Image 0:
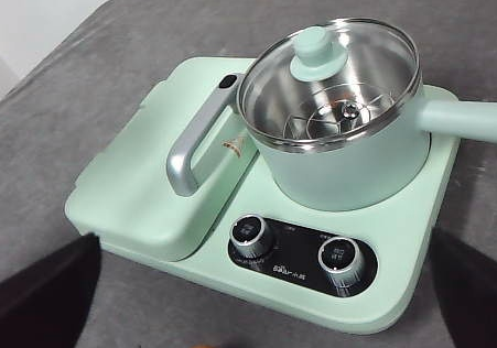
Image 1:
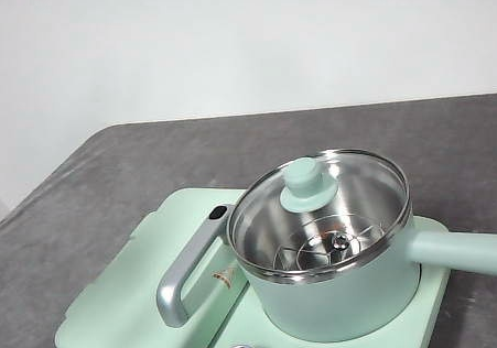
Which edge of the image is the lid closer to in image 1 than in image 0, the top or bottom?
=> Bottom
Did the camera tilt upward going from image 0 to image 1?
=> Yes
